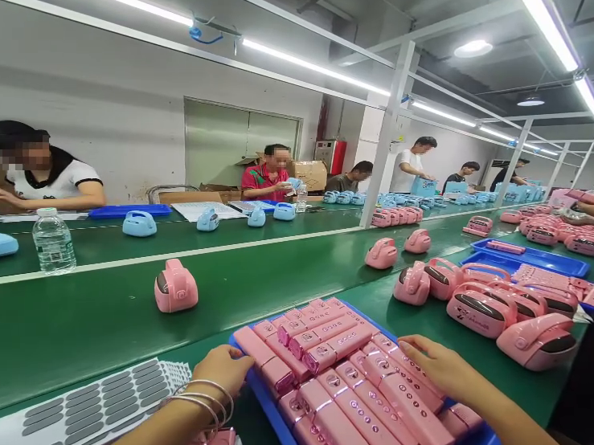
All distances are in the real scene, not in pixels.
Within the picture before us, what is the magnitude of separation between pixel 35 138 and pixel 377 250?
138.9 centimetres

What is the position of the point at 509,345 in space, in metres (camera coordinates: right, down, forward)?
(0.389, 0.296, 0.483)

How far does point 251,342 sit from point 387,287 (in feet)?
1.443

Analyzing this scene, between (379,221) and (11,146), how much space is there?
1.689 m

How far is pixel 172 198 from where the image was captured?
2159 millimetres

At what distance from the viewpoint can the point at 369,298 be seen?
645mm

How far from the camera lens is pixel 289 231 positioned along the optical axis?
143.0 centimetres

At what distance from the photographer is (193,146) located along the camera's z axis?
3.237 meters

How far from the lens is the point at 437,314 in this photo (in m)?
0.627

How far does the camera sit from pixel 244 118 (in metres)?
3.359

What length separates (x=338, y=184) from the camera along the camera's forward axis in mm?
2557

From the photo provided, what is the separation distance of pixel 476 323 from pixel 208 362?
53.6 cm

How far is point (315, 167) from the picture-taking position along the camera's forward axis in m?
3.435

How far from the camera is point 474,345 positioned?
20.20 inches

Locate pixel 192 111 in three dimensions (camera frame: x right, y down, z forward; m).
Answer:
(-1.294, -1.825, 2.926)

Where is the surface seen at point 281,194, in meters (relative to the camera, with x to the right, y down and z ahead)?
(-0.136, -0.315, 2.099)
